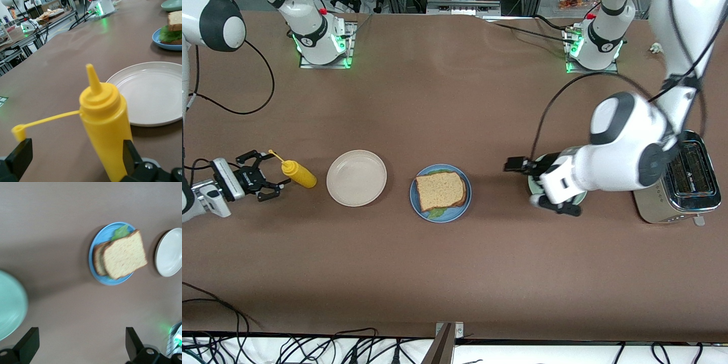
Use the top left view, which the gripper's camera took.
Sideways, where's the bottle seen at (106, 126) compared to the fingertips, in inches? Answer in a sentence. Seen from the wrist camera, the bottle seen at (106, 126) is offset from the fingertips by 1.0in right.
